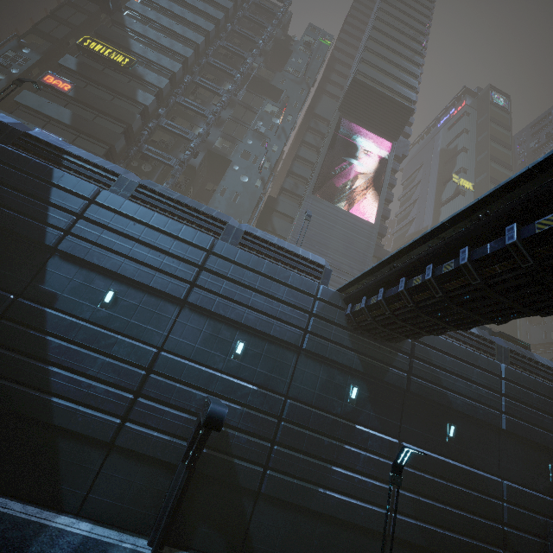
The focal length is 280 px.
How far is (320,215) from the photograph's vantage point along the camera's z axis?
100ft

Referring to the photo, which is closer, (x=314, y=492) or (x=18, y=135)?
(x=314, y=492)

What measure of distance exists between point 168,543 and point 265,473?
4.05m

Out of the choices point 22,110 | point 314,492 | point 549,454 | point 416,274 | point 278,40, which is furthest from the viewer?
point 278,40

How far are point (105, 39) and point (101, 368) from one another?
118 feet

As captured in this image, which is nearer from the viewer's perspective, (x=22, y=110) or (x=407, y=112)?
(x=22, y=110)

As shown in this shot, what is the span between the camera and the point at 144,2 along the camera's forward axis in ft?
108

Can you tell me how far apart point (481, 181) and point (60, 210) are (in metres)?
64.3

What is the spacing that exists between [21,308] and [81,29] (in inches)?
1459

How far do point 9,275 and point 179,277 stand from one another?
263 inches

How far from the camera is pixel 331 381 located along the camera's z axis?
1350cm

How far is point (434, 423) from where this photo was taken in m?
14.2

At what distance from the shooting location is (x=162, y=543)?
9.52m

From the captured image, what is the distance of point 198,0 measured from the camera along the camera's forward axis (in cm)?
3494

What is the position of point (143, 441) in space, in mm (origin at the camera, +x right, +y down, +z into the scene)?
(-5107, 6297, 10578)

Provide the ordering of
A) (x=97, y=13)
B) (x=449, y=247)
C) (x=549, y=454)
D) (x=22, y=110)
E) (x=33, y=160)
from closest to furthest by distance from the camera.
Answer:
(x=449, y=247) < (x=33, y=160) < (x=549, y=454) < (x=22, y=110) < (x=97, y=13)

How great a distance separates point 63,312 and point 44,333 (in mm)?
1009

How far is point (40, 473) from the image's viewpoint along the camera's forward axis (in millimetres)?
9680

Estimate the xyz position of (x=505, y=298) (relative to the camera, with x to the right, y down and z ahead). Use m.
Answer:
(6.43, 0.62, 7.78)

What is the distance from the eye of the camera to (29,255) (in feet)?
39.0

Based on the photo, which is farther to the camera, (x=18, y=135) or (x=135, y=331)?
(x=18, y=135)

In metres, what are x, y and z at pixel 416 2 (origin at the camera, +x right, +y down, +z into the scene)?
(24.32, -47.81, 48.19)

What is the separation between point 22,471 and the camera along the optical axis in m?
9.59
